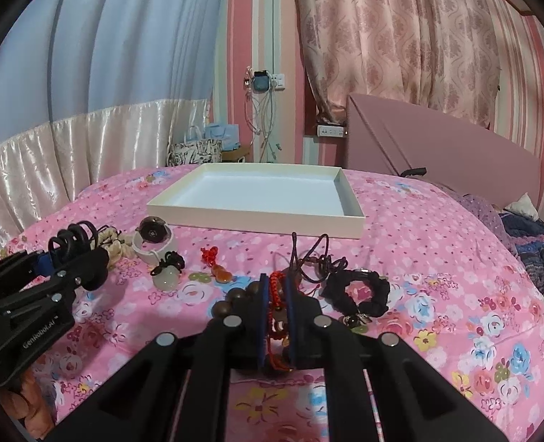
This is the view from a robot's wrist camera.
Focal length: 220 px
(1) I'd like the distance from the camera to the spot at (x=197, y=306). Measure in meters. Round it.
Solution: 0.18 m
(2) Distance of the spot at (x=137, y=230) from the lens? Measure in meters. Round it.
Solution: 0.26 m
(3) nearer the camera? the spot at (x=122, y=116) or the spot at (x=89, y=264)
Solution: The spot at (x=89, y=264)
